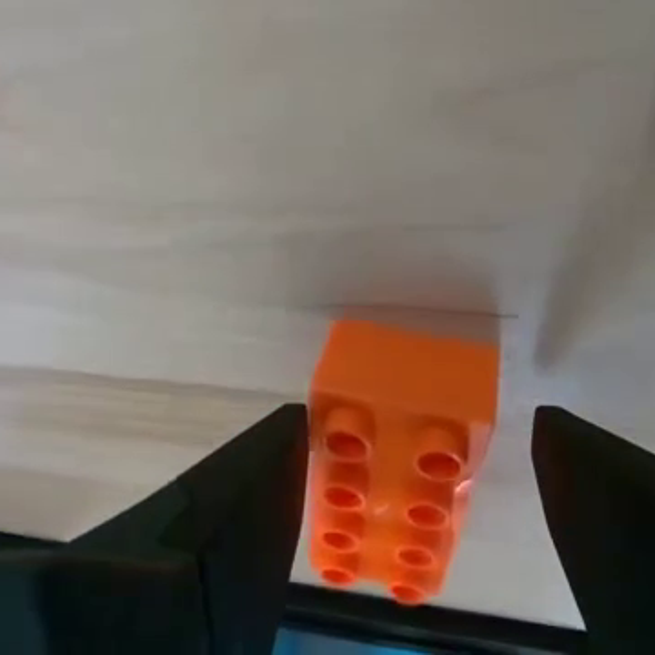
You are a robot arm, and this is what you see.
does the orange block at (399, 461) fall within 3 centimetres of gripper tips yes
